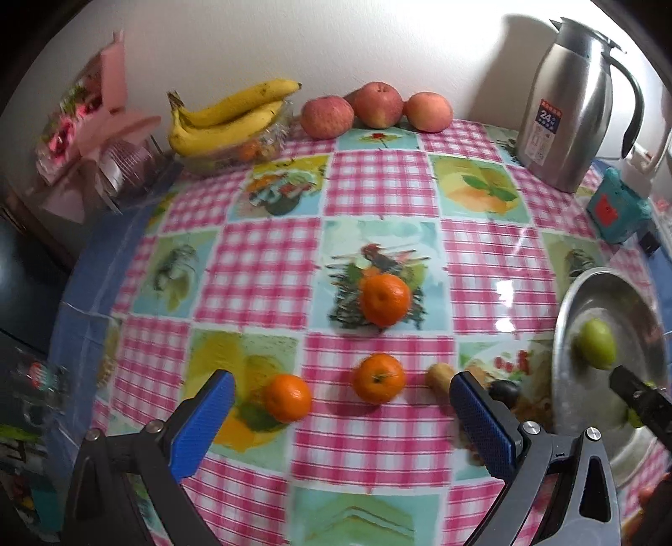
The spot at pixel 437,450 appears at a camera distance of 16 cm.
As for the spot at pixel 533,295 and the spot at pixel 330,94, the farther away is the spot at pixel 330,94.
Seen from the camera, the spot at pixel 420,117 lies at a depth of 30 cm.
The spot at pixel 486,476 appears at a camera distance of 14 cm.
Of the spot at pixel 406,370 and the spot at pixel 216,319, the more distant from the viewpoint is the spot at pixel 216,319.
